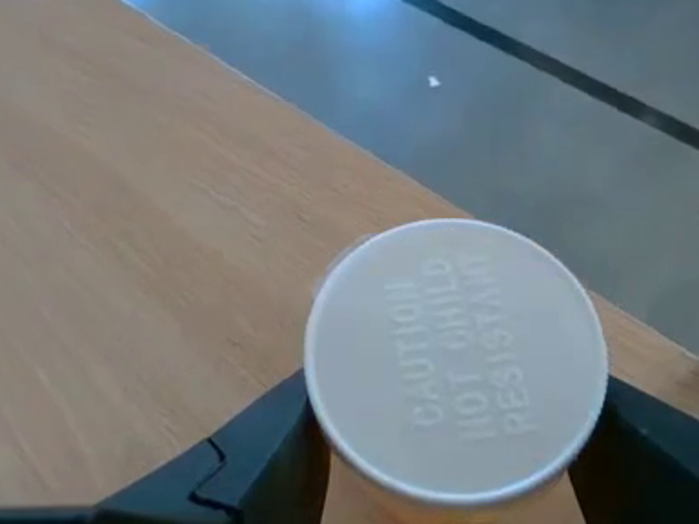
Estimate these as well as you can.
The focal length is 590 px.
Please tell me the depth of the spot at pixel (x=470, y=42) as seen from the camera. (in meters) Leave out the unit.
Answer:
1.734
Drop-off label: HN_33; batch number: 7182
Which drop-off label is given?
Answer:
The drop-off label is HN_33.
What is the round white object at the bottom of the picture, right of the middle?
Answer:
A bottle cap
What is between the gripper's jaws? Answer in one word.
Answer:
Bottle
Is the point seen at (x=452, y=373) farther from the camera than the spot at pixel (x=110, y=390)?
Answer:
no
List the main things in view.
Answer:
White-capped bottle, black gripper, wooden surface, grey floor
